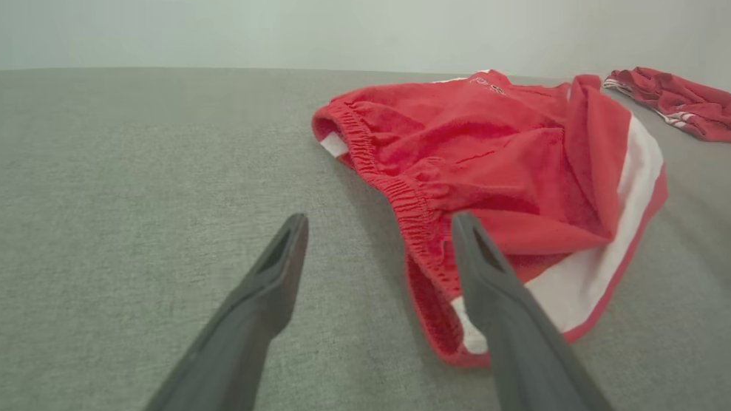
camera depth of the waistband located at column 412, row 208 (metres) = 0.18
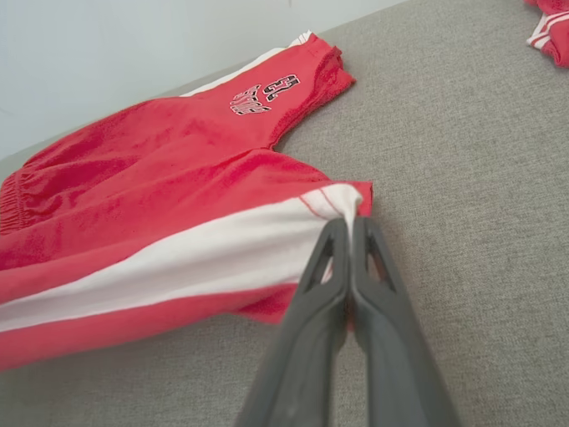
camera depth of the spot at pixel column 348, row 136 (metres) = 0.28
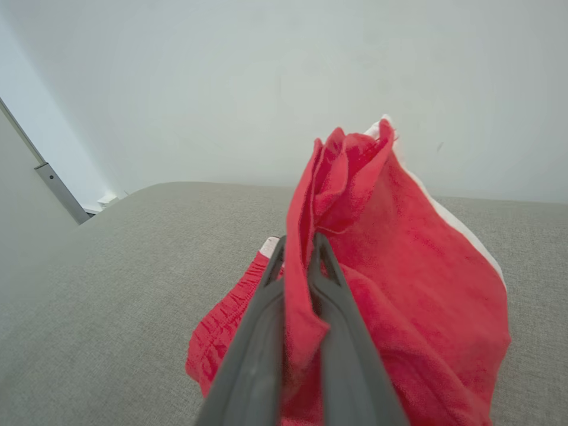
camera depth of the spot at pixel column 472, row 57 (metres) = 0.37
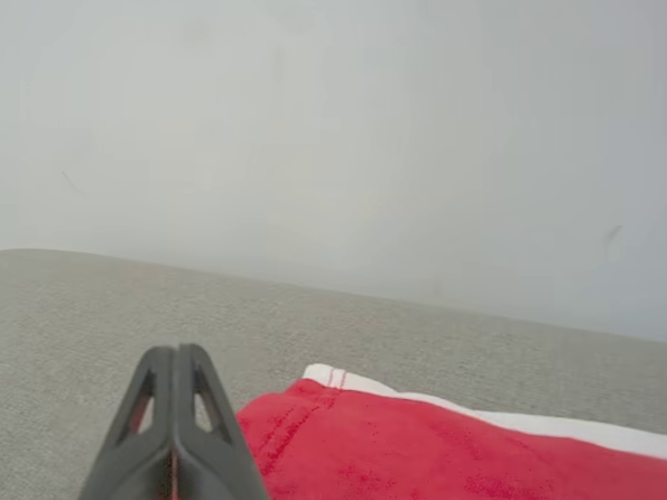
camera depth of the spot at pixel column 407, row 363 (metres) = 0.31
